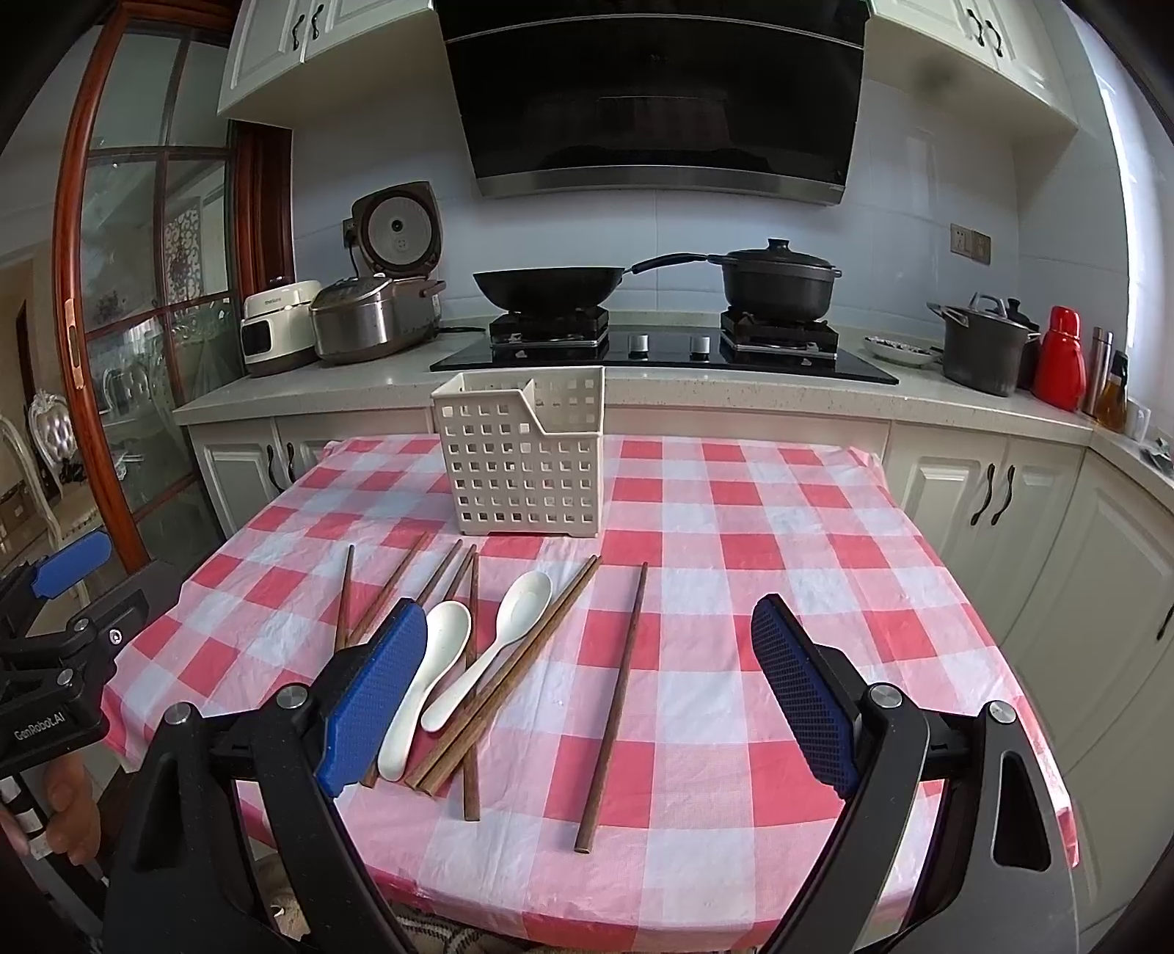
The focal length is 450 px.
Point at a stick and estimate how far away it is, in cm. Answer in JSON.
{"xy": [344, 594], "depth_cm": 35.0}
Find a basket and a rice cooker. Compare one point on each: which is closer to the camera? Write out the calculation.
Basket: pixel (519, 432), depth ≈ 38.6 cm
Rice cooker: pixel (279, 326), depth ≈ 88.0 cm
Comparison: 38.6 < 88.0
Answer: basket
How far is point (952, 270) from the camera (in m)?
0.901
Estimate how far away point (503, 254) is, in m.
1.098
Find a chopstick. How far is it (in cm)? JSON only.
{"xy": [585, 839], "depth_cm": 17.7}
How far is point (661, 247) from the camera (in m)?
1.043
